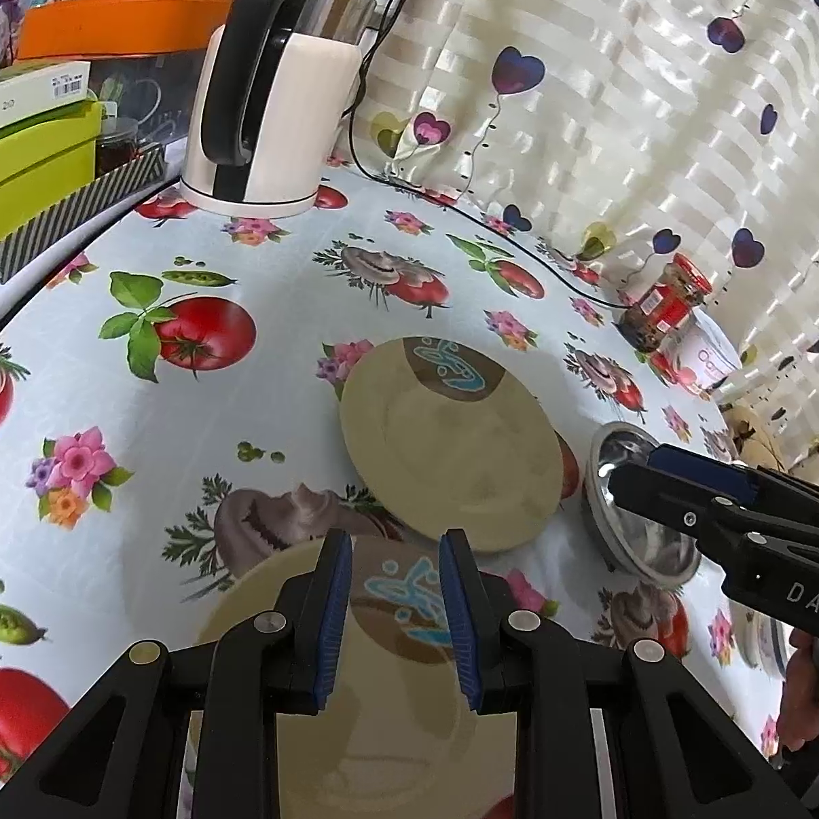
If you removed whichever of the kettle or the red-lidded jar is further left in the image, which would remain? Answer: the red-lidded jar
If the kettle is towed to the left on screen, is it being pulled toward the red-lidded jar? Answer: no
